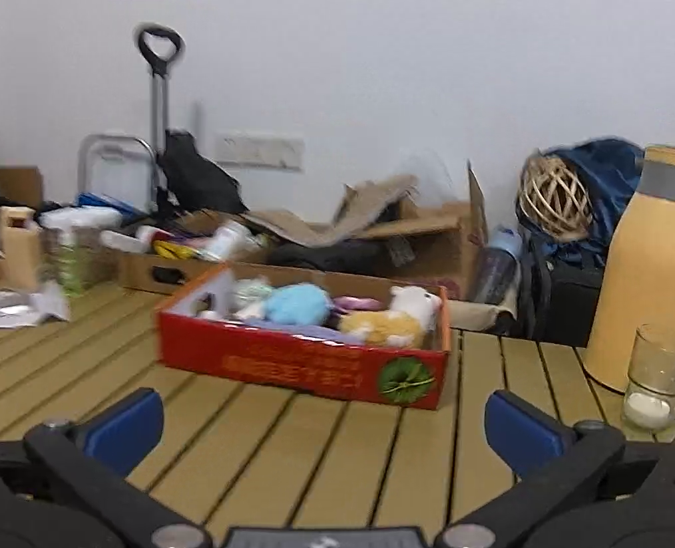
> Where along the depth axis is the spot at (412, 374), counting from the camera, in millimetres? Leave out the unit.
487
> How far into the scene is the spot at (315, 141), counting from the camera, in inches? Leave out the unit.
49.5
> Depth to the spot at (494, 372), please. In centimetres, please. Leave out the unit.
58.9
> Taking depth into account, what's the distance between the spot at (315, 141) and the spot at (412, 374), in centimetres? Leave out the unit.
90.1
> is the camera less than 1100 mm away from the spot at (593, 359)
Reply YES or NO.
YES
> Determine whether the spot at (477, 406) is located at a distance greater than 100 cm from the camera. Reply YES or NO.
NO
